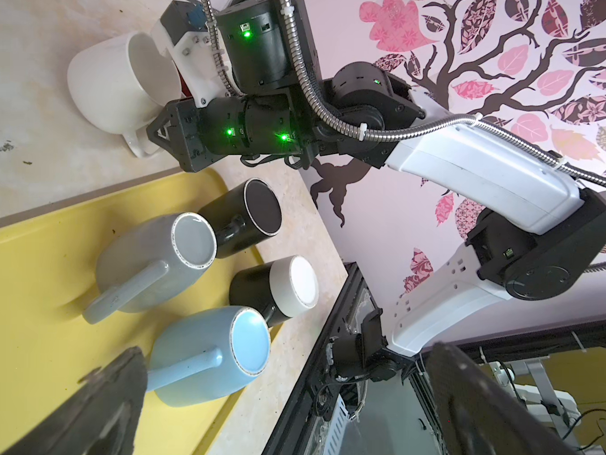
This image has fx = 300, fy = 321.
Input: How far does the hand need to go straight ahead to be even with the white mug at (113, 86)? Roughly is fine.
Output: 268mm.
Input: Tell me whether the white mug at (113, 86) is above or below the gripper axis in the wrist view, and how far. Roughly is fine.
Output: Up: 41mm.
Input: Which way is the white mug at (113, 86) from the fingertips, left or right, and how far? Roughly is fine.
Output: Left: 182mm.
